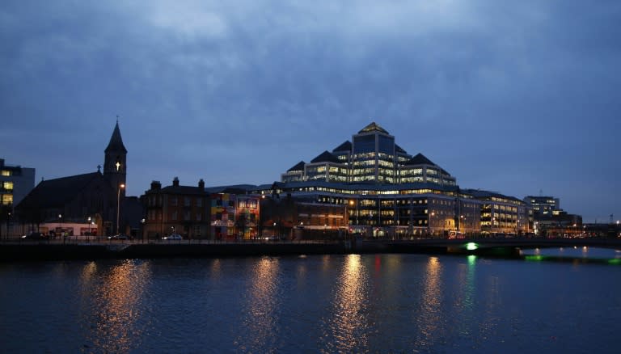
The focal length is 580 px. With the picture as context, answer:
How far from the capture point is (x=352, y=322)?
156 ft

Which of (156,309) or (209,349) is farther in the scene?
(156,309)

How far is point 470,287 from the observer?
71375 mm

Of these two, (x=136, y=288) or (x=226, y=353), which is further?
(x=136, y=288)

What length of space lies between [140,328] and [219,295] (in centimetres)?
1680

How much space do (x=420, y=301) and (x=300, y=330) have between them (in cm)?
1917

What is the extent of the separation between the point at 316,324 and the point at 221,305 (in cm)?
1186

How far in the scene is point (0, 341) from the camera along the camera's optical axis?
38.5m

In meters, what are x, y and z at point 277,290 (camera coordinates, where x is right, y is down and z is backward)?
(-3.64, 12.64, -64.38)

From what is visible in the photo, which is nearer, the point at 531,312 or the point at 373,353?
the point at 373,353

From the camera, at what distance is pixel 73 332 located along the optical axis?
41.4 metres

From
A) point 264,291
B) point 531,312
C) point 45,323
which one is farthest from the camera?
point 264,291

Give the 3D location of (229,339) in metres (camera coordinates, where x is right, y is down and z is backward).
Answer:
(-5.76, 11.50, -41.03)

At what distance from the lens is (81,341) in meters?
39.0

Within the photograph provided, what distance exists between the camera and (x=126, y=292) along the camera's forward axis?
59.0 m

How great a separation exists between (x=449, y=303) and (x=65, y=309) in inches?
1414

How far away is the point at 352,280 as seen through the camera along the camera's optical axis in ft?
254

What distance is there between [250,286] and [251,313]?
16874 millimetres

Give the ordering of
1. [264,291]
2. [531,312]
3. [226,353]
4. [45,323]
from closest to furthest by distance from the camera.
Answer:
[226,353] → [45,323] → [531,312] → [264,291]

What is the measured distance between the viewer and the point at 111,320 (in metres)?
45.8

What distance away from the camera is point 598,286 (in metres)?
73.9

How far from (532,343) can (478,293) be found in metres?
24.7

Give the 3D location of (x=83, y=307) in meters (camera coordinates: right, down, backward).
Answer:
(-19.85, 11.43, -50.62)
